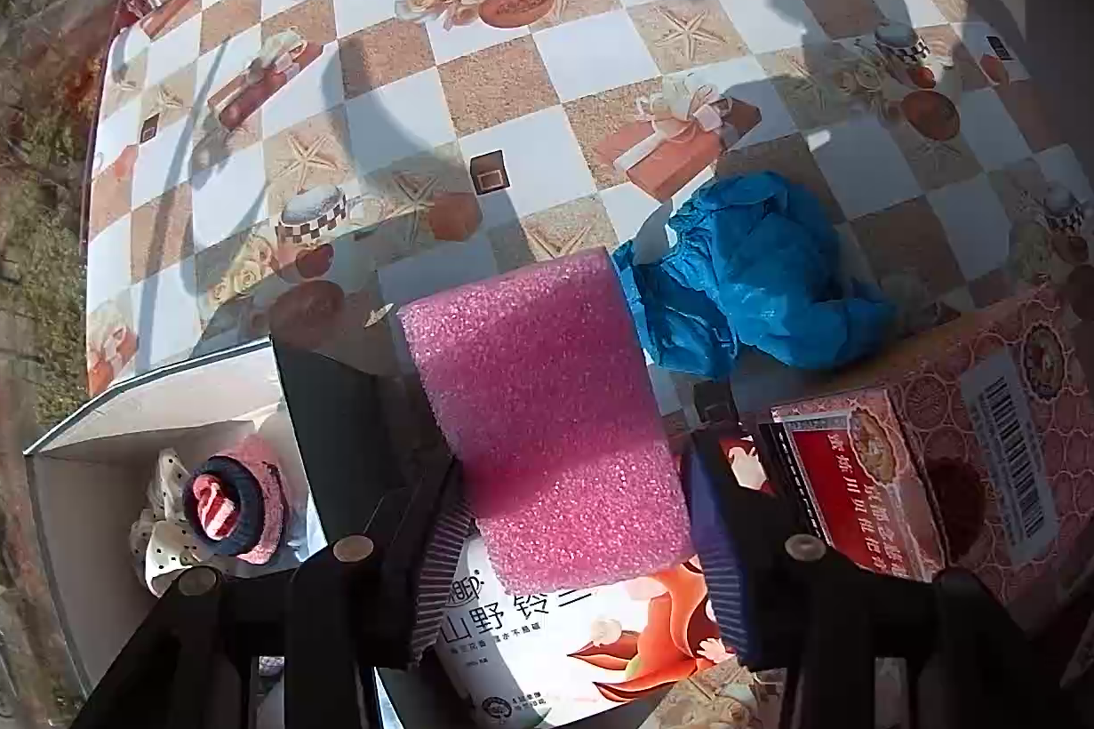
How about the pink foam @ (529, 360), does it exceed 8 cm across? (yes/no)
no
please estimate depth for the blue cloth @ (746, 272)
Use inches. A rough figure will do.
9 in
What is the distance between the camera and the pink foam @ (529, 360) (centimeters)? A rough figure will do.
10 cm
